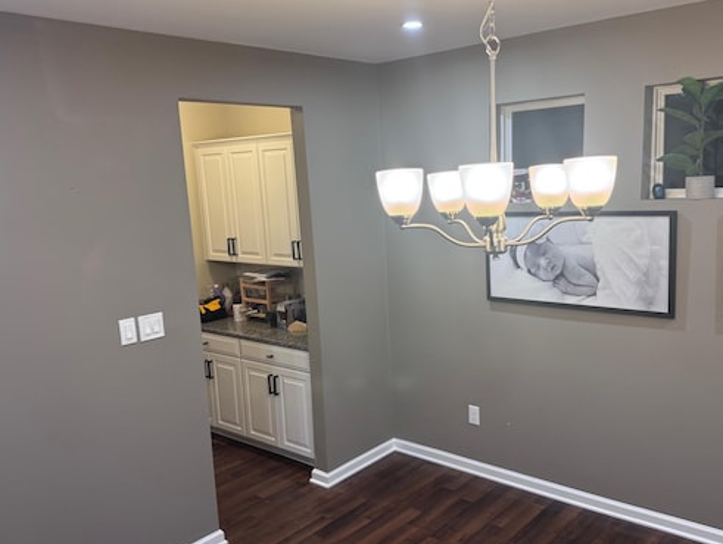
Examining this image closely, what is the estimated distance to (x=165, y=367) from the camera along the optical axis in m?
3.16

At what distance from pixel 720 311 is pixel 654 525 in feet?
3.93

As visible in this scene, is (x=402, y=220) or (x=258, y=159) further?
(x=258, y=159)

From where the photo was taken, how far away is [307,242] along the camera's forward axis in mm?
3816

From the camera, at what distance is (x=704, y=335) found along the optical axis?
2955 mm

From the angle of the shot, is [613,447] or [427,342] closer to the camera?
[613,447]

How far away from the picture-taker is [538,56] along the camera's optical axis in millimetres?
3343

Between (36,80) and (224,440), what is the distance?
114 inches

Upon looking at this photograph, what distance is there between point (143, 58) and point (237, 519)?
2468mm

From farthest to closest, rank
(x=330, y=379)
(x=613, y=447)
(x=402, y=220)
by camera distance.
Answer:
(x=330, y=379) → (x=613, y=447) → (x=402, y=220)

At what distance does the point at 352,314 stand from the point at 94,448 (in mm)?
1679

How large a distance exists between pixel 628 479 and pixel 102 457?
262 cm

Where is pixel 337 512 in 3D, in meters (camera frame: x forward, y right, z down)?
(3.68, -0.13, 1.37)

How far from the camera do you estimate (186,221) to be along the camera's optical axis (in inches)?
125

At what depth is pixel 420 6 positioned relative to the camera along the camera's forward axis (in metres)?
2.73

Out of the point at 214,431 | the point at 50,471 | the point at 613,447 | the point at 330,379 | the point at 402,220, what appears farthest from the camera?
the point at 214,431

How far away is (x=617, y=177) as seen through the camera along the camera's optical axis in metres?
3.14

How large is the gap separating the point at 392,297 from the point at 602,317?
1.41 m

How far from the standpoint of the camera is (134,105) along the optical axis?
2978mm

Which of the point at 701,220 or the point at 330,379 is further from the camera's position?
the point at 330,379

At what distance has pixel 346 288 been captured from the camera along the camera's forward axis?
4.00 m

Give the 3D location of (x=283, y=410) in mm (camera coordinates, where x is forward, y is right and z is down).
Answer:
(4223, -505, 902)

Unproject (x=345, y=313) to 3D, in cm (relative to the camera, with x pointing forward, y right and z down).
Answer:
(401, -10, 26)
